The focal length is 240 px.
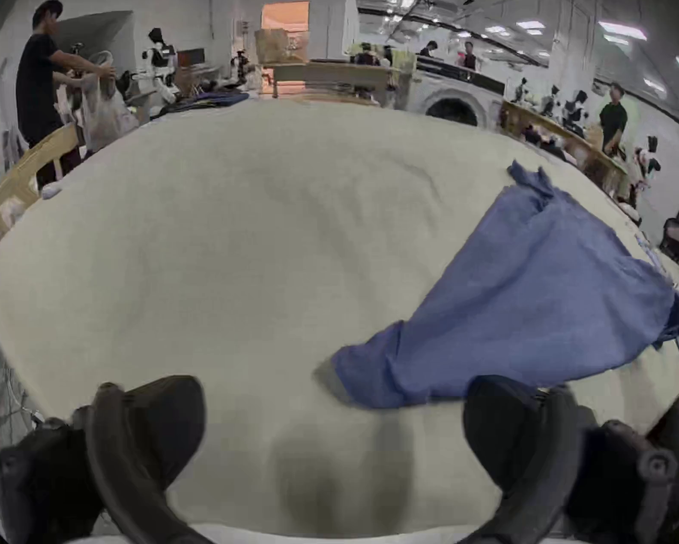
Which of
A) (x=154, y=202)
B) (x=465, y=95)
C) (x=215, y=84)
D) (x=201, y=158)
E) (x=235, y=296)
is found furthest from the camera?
(x=215, y=84)

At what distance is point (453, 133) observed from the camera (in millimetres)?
621

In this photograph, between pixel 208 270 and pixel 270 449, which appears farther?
pixel 208 270

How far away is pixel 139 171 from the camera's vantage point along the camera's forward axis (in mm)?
306

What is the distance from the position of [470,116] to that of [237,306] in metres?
1.615

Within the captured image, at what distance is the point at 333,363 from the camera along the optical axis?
0.477 feet

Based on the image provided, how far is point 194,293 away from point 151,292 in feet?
0.137

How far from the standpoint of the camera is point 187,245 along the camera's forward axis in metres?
0.201

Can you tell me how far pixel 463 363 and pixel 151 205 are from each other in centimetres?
36.8

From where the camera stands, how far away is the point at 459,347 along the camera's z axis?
0.161 m

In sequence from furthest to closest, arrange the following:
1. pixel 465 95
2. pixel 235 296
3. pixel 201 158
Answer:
pixel 465 95
pixel 201 158
pixel 235 296

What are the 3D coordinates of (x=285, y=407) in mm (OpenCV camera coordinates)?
(-31, 79, 125)

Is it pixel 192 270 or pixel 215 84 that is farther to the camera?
pixel 215 84

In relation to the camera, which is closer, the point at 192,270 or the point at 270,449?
the point at 270,449

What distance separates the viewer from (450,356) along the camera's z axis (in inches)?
6.10

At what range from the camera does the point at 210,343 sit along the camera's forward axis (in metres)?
0.144

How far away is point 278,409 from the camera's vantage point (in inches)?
4.87

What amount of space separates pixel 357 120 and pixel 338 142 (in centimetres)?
23.0

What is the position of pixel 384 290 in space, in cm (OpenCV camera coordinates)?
(3.6, 1.5, 19.0)

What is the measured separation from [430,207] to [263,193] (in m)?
0.205

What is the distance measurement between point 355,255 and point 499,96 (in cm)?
157.4

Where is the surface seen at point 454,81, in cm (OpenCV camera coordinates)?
(65.4, -103.9, 97.9)

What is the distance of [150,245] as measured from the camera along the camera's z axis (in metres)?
0.195
